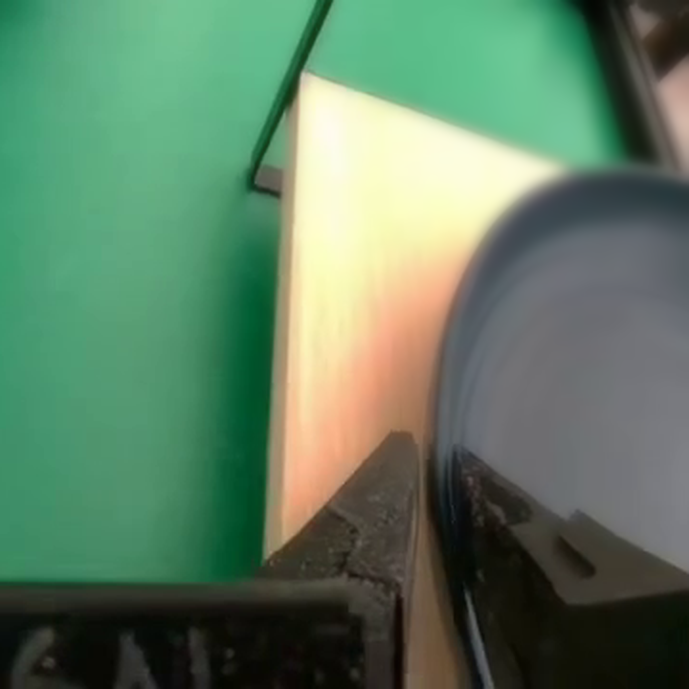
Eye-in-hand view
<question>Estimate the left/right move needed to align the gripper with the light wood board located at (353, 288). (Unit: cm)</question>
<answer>1.3 cm to the left</answer>
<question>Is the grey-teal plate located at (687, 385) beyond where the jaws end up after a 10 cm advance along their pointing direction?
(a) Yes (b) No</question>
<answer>(b)</answer>
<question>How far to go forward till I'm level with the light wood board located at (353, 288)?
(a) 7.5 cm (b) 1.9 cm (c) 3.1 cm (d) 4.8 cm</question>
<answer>(d)</answer>
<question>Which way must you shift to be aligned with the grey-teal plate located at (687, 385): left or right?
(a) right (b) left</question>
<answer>(a)</answer>
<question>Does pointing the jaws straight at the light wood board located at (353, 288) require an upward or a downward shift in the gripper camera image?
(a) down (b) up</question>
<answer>(b)</answer>
